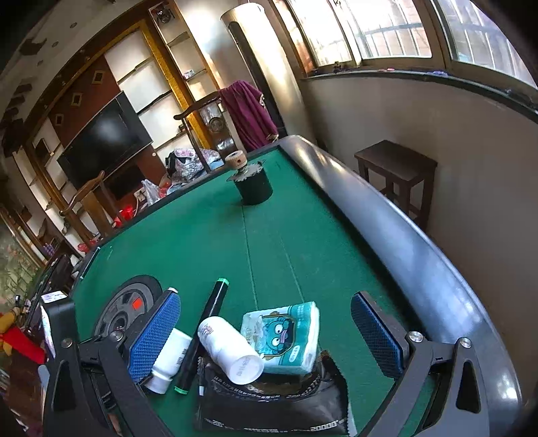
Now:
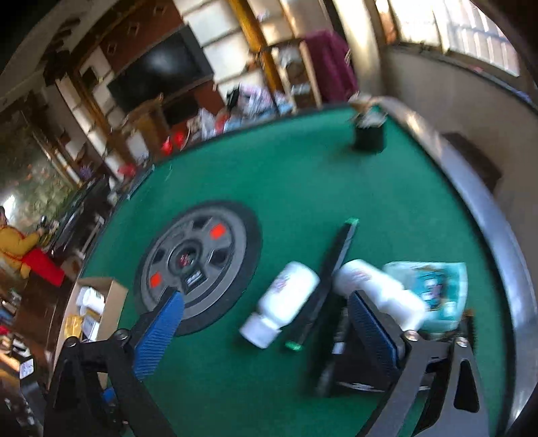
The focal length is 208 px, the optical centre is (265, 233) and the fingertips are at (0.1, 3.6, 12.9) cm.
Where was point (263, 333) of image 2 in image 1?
[159, 383]
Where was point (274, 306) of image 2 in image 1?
[160, 363]
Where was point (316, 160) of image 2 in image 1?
[211, 223]
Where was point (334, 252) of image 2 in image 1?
[206, 311]
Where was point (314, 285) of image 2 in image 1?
[188, 341]
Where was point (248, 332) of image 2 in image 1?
[149, 384]
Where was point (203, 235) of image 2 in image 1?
[128, 308]
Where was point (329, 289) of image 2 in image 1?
[199, 343]
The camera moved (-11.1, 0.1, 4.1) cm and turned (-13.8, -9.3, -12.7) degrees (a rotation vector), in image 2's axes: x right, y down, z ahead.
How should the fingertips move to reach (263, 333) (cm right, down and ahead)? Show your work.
In image 1: (159, 383)
Lens distortion: too large to triangulate
Depth by eye ≈ 15.8 cm
Right of the camera ≈ -0.2 cm
Down from the camera ≈ 8.4 cm
Offset = (right, down, depth) - fingertips = (-0.2, 8.4, 15.8) - (0.1, 3.6, 12.9) = (-0.3, 4.8, 2.9) cm
Between the fingers? no
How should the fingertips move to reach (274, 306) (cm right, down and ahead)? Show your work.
In image 1: (160, 363)
Lens distortion: too large to triangulate
Depth by eye ≈ 16.4 cm
Right of the camera ≈ 0.8 cm
Down from the camera ≈ 6.1 cm
Offset = (right, down, depth) - fingertips = (0.8, 6.1, 16.4) - (0.1, 3.6, 12.9) = (0.7, 2.5, 3.5) cm
Between the fingers? no
